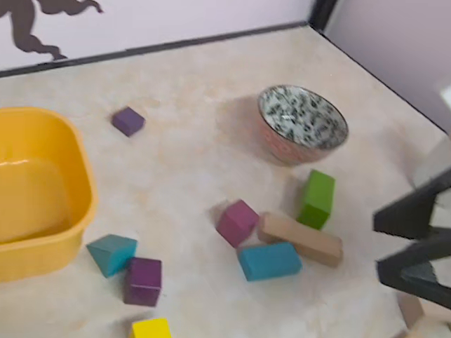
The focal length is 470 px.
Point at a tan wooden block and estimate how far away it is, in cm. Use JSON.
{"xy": [278, 228], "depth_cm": 51.2}
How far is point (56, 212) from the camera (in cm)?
47.6
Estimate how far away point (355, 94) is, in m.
0.77
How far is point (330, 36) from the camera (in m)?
0.99
